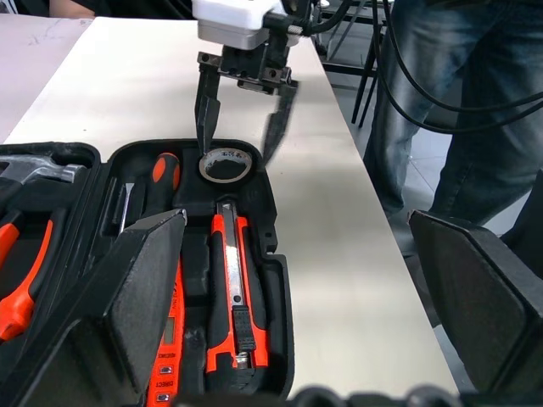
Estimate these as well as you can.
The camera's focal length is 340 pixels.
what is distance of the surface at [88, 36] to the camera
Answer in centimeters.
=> Roughly 51.6 centimeters.
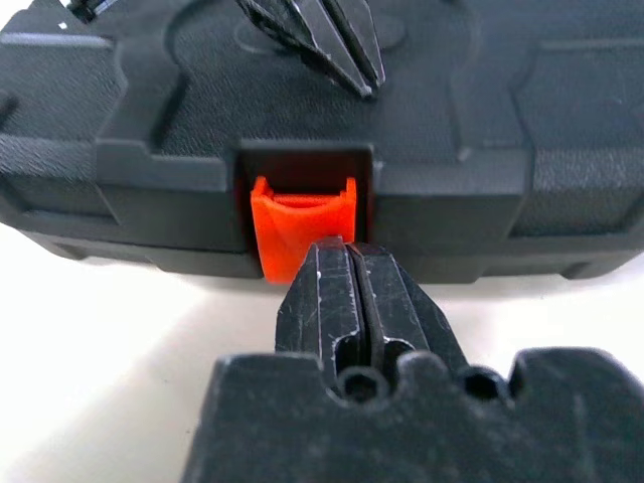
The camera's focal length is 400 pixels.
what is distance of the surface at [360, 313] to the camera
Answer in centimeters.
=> Roughly 6.8 centimeters.
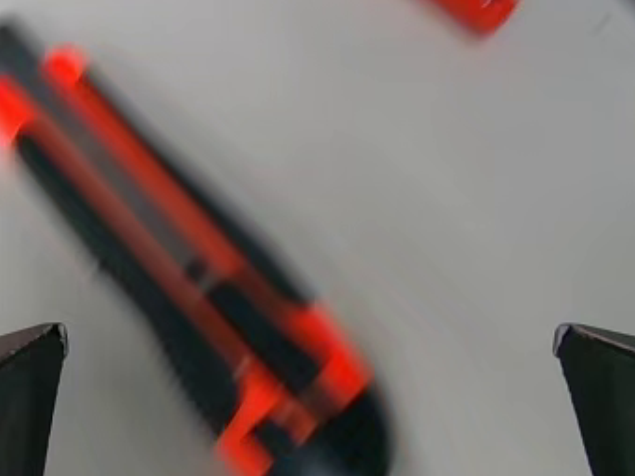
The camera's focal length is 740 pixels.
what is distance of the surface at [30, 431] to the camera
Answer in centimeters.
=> Roughly 8.6 centimeters.
